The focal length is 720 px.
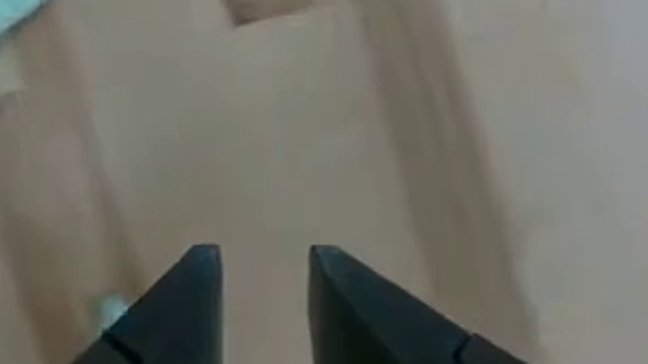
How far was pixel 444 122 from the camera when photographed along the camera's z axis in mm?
152

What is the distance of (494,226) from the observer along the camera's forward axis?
15.4 centimetres

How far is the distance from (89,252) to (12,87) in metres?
0.04

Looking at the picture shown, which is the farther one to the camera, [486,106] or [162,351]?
[486,106]

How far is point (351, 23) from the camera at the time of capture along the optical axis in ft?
0.49

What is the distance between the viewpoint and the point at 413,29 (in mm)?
150

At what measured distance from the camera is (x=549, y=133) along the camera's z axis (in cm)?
15.5

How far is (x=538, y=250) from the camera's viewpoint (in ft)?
0.51

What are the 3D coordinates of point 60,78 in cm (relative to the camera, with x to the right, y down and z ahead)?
(-5.3, -2.1, 13.8)

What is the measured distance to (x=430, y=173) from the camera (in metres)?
0.15

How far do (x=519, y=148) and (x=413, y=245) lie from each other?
0.03m

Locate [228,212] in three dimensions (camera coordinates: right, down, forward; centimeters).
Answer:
(-2.0, 0.6, 14.5)

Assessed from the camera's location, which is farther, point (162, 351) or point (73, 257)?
point (73, 257)

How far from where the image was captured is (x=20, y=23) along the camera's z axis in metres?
0.14

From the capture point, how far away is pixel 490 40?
153mm

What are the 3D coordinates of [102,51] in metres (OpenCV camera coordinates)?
(-0.045, -0.026, 0.140)

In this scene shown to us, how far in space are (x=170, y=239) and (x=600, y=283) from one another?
0.09 m

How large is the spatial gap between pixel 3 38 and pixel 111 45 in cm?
2.2

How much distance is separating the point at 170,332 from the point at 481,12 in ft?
0.34

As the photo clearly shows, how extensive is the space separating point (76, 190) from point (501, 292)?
8.9cm
